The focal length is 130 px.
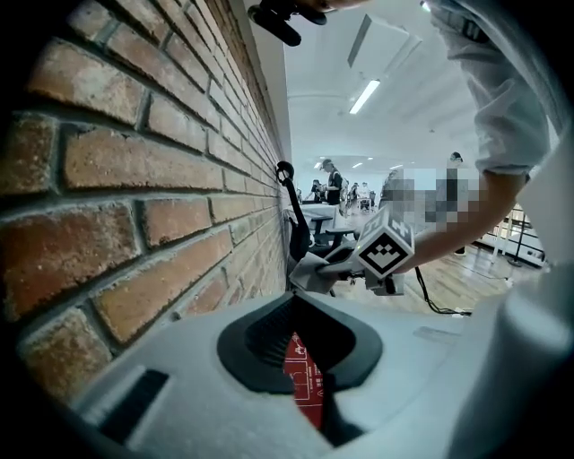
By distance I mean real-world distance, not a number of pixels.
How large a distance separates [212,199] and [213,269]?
0.378ft

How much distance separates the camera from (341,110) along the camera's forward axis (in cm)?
255.6

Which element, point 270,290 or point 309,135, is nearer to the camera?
point 270,290

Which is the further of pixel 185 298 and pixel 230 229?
pixel 230 229

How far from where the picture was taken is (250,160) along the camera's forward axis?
421 mm

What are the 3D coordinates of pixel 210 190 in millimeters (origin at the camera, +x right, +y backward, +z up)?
(-133, -200, 64)

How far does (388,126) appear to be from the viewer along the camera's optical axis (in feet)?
9.200

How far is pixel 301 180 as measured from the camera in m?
4.470

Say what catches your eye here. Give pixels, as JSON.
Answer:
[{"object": "box", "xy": [302, 381]}]

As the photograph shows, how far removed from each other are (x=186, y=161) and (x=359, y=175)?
5.521 metres

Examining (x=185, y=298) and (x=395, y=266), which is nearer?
(x=185, y=298)

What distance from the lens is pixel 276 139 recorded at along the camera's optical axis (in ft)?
3.897

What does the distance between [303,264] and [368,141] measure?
179.08 inches

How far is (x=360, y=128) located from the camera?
297.9 cm

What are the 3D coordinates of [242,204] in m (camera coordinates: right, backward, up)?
(-0.127, -0.343, 0.064)

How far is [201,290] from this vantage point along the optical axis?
0.158 meters

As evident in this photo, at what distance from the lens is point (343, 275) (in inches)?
9.64

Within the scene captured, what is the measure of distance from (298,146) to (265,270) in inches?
154.44
